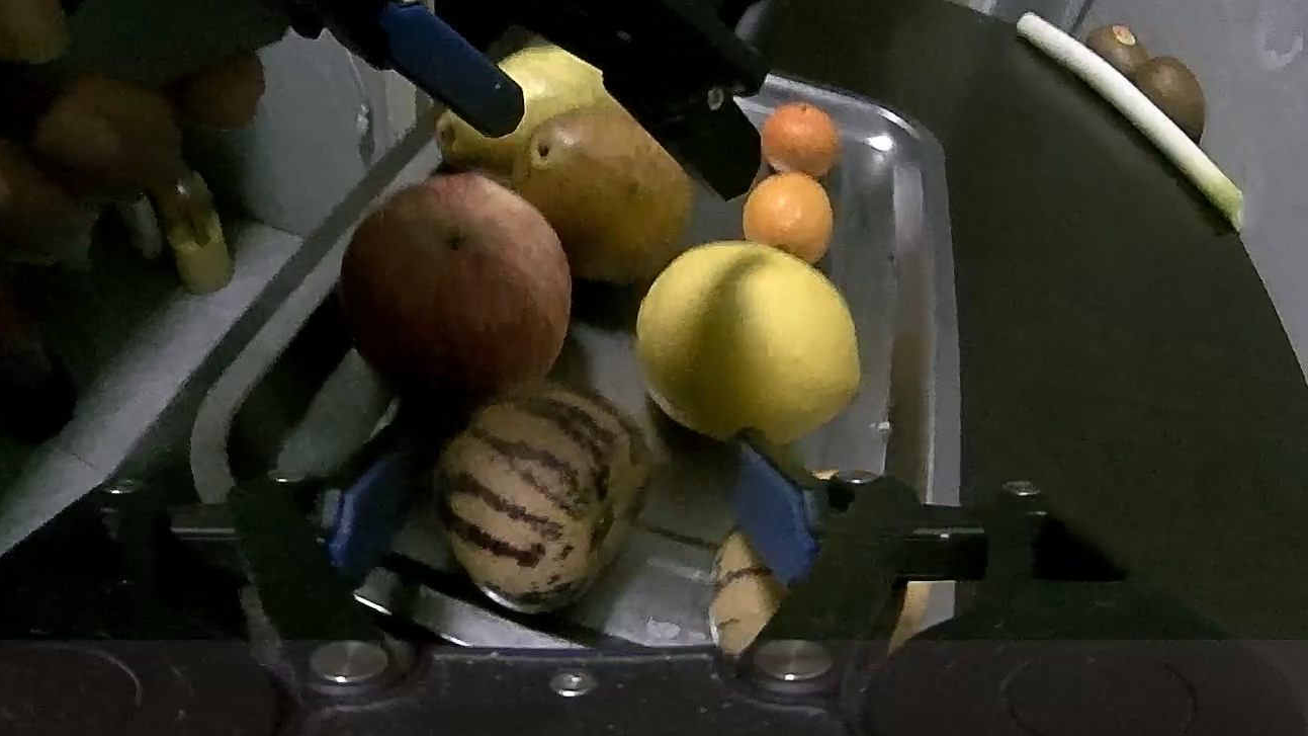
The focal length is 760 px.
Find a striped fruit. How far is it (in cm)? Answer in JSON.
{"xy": [538, 492], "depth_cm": 14.9}
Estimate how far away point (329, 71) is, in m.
1.12
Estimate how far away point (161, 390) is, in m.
1.07
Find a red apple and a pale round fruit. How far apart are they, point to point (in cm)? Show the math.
Red apple: pixel (453, 281), depth ≈ 18.6 cm
Pale round fruit: pixel (746, 337), depth ≈ 18.9 cm
Gap in the image plane ≈ 7.5 cm
Depth gap = 18.9 - 18.6 = 0.3 cm
Straight-line distance = √(gap in the image plane² + depth gap²) = √(7.5² + 0.3²) = 7.5 cm
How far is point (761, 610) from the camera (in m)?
0.14
